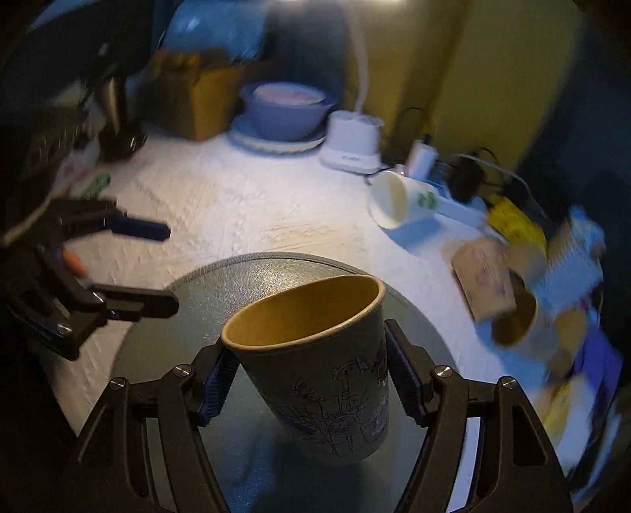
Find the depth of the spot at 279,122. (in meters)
0.340 meters
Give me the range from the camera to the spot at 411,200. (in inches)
10.2 inches
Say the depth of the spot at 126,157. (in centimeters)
31.1 centimeters
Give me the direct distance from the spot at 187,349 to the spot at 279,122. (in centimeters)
33.9 centimeters
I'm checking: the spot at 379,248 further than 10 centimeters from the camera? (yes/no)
yes
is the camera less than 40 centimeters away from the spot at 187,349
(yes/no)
yes
